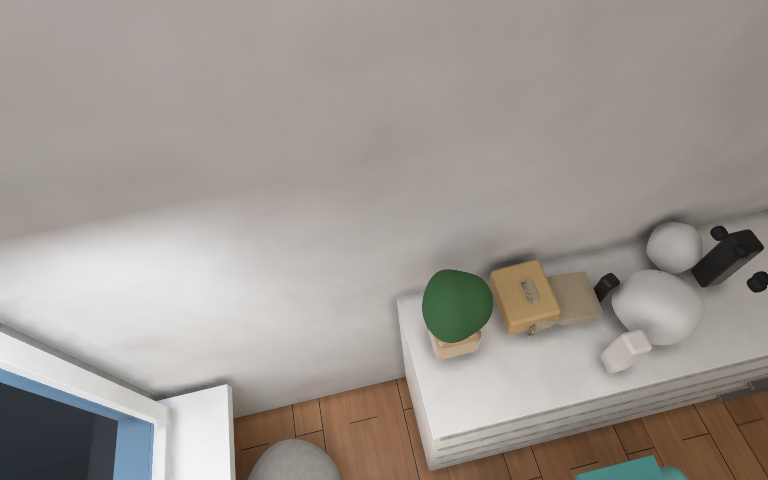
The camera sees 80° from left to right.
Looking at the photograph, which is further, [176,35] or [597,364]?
[597,364]

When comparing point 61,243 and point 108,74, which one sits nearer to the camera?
point 108,74

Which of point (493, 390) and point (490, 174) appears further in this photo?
point (493, 390)

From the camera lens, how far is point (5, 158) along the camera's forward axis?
2.336ft

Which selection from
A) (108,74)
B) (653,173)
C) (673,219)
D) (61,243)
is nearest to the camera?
(108,74)

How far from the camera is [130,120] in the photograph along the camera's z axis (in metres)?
0.704

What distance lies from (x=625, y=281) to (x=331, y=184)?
0.903 m

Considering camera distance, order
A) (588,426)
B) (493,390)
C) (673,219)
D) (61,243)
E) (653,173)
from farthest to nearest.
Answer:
(588,426) → (673,219) → (493,390) → (653,173) → (61,243)

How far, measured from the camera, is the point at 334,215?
1022mm

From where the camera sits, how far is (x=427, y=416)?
1255mm

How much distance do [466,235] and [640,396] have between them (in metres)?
0.802

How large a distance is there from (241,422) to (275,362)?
70.8cm

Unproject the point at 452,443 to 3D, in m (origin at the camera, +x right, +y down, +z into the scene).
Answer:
(0.209, 0.621, 1.394)

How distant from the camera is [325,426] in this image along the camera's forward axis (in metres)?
2.161

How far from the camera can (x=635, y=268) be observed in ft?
4.720

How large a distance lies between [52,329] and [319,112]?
3.101 feet

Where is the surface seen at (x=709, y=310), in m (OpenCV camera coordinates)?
(0.962, 0.208, 1.351)

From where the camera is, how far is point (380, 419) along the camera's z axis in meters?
2.160

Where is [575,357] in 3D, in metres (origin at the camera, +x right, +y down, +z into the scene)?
(0.548, 0.336, 1.308)

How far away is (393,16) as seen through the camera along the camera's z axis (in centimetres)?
65.6

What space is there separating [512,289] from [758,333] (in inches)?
27.95

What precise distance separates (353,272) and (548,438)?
1.299m

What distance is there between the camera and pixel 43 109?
0.658 meters
